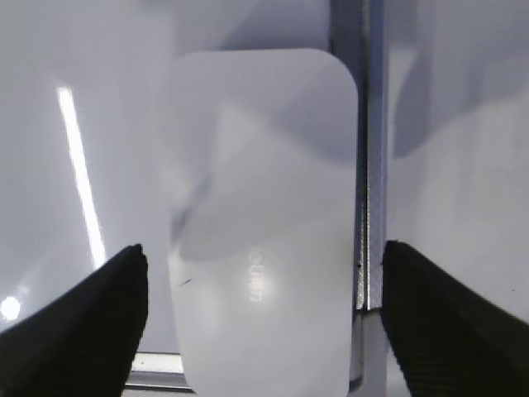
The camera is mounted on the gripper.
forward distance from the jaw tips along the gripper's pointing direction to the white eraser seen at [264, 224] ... 38 mm
